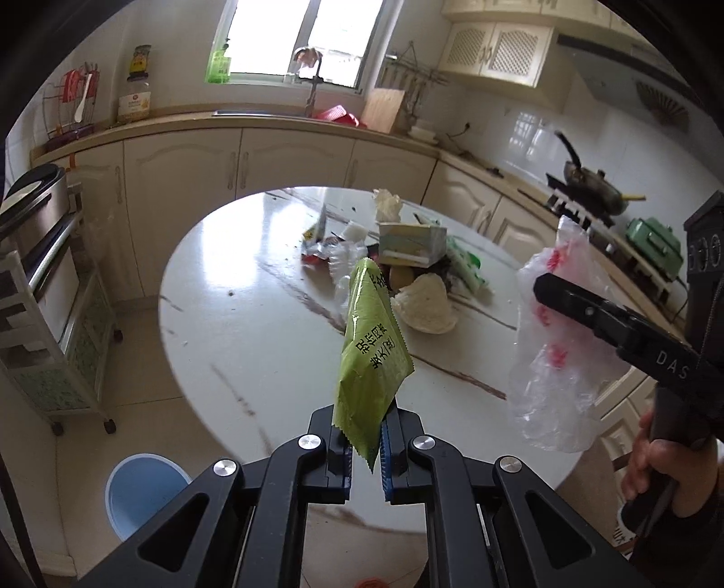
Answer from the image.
**Question:** Locate a green snack wrapper with one point.
**Answer:** (372, 344)

